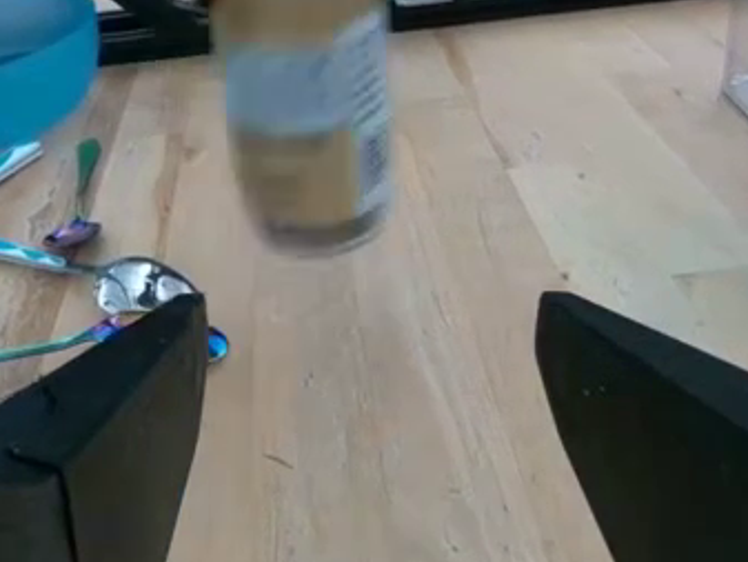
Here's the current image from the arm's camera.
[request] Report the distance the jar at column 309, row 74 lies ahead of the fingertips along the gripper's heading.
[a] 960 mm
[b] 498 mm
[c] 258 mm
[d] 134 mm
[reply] [d]
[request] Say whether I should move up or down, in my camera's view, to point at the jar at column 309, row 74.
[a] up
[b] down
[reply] [a]
